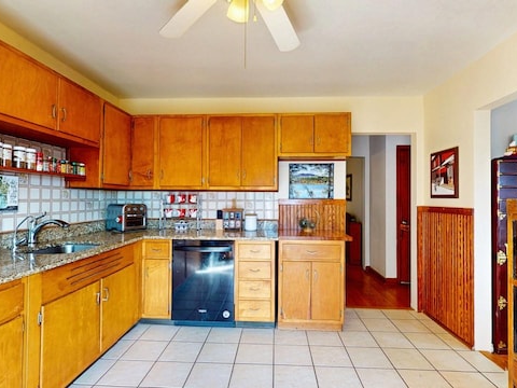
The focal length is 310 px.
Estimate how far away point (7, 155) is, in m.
2.047
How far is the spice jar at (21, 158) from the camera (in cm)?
216.6
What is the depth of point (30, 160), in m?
2.263
